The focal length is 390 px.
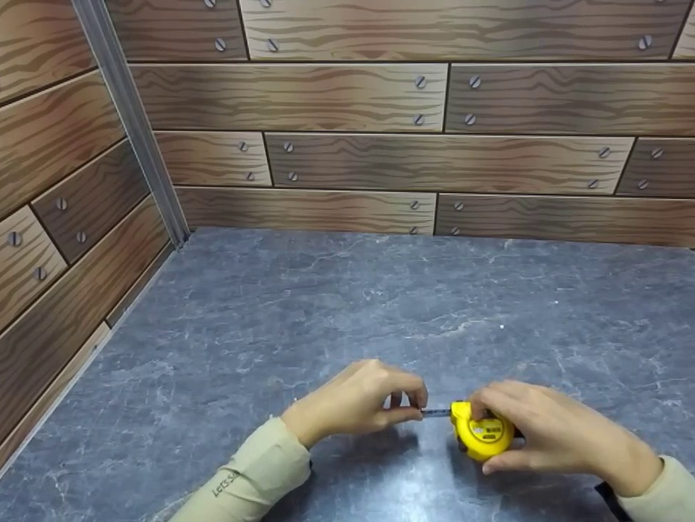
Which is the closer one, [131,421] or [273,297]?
[131,421]

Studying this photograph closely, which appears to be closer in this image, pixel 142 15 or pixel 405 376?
pixel 405 376

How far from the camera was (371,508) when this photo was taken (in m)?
0.47

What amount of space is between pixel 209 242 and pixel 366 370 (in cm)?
57.6

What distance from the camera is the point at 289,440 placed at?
42.3 cm

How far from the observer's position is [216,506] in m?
0.40

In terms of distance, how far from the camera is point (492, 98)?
0.68m

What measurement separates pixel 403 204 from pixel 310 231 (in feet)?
0.73

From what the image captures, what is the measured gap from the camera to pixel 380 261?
0.81 meters

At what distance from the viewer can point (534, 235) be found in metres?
0.84

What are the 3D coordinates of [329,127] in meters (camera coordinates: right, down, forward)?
(-0.035, -0.257, 0.758)

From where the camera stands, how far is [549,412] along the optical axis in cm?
39.7

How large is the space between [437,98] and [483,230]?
0.31 m

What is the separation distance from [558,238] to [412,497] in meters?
0.64

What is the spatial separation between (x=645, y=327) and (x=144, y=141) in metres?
0.99

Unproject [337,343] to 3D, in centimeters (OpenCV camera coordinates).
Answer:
(-1.5, 13.7, 66.1)

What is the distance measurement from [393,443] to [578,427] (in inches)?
9.26

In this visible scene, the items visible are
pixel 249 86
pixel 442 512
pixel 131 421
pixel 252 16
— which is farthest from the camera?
pixel 249 86

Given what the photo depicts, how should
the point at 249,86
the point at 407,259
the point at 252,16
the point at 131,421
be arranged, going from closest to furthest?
the point at 131,421
the point at 252,16
the point at 249,86
the point at 407,259

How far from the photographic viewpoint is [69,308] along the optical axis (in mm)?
697

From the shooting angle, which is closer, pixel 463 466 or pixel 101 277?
pixel 463 466

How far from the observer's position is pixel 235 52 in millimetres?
697

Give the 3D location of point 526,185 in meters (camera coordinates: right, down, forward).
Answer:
(0.365, -0.155, 0.777)
